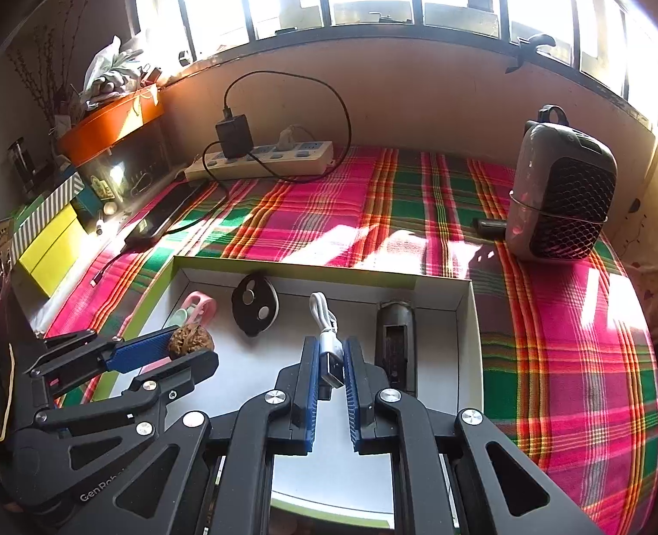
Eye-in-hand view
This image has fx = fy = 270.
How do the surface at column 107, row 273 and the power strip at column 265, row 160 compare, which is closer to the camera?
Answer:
surface at column 107, row 273
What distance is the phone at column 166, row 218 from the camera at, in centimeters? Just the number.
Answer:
30.5
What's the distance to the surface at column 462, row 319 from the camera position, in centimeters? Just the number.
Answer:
15.8
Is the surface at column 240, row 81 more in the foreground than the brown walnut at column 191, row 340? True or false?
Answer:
False.
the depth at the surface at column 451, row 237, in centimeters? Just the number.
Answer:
23.6
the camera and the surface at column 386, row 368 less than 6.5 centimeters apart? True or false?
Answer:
False.
